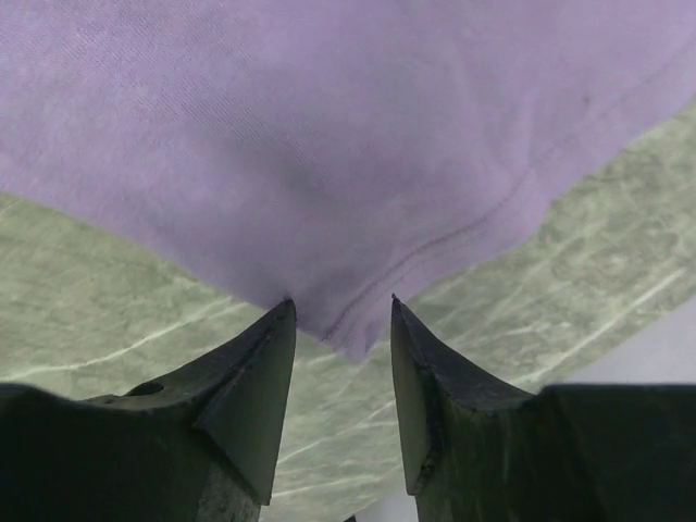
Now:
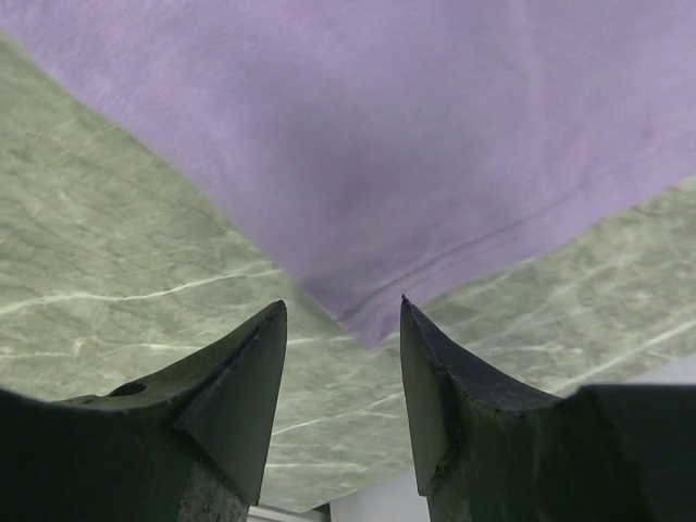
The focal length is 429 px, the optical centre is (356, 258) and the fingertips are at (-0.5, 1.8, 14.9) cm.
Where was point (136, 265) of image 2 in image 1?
[88, 329]
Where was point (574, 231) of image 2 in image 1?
[539, 212]
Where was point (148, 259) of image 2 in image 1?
[98, 321]
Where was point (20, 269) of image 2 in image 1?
out of view
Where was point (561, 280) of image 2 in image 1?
[532, 259]
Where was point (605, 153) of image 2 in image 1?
[547, 129]
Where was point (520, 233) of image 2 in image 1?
[488, 224]
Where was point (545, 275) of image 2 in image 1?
[513, 258]
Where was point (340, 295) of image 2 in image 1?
[316, 315]
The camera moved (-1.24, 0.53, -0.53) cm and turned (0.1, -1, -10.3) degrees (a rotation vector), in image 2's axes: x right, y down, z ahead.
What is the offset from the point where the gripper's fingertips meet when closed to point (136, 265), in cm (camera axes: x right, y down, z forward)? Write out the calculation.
Same point in image 1: (88, 329)
Lens distortion: small
With the camera's turn undone = (88, 329) rotated by (-0.1, 1, 10.3) degrees = (90, 281)
Shift in x = 90 - 136 = -46 px
Pixels from centre = 90 - 356 = -266 px
Depth = (focal length × move right - pixels from centre × move ahead) / shift = (429 × (-1.24) - (-266) × (-0.53)) / (-46) = (-531.96 - 140.98) / (-46) = -672.94 / (-46) = 14.6 cm
Right of the camera = (x - centre x) × depth / focal length = (136 - 356) × 14.6 / 429 = -7.5 cm
Down from the camera = (y - centre y) × depth / focal length = (265 - 258) × 14.6 / 429 = 0.2 cm
Offset = (right, down, depth) - fingertips = (-7.5, 0.2, 14.6) - (-0.5, 1.8, 14.9) = (-7.0, -1.6, -0.3) cm
Between the fingers? no
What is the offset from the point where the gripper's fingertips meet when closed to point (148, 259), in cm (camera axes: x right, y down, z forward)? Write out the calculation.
Same point in image 1: (98, 321)
Lens distortion: small
With the camera's turn undone = (98, 321) rotated by (-0.1, 1, 10.3) degrees = (101, 275)
Shift in x = 101 - 148 = -47 px
Pixels from centre = 101 - 356 = -255 px
Depth = (focal length × move right - pixels from centre × move ahead) / shift = (429 × (-1.24) - (-255) × (-0.53)) / (-47) = (-531.96 - 135.15) / (-47) = -667.11 / (-47) = 14.2 cm
Right of the camera = (x - centre x) × depth / focal length = (148 - 356) × 14.2 / 429 = -6.9 cm
Down from the camera = (y - centre y) × depth / focal length = (259 - 258) × 14.2 / 429 = 0.0 cm
Offset = (right, down, depth) - fingertips = (-6.9, 0.0, 14.2) - (-0.5, 1.8, 14.9) = (-6.4, -1.8, -0.7) cm
Between the fingers? no
